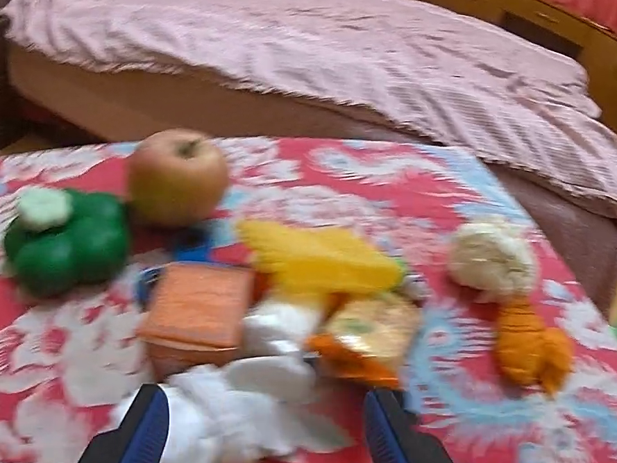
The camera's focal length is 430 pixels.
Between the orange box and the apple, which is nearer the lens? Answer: Closer: the orange box
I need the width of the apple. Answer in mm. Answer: I'd estimate 68 mm.
